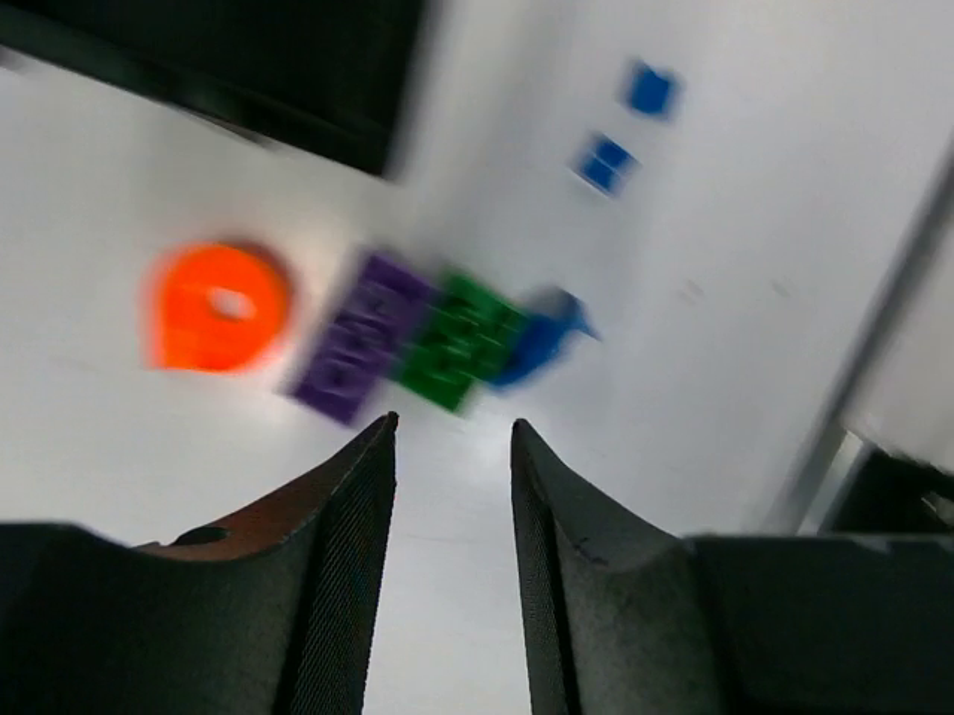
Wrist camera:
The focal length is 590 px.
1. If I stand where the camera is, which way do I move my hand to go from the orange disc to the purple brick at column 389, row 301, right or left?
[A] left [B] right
B
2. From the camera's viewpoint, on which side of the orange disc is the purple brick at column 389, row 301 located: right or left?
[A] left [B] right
B
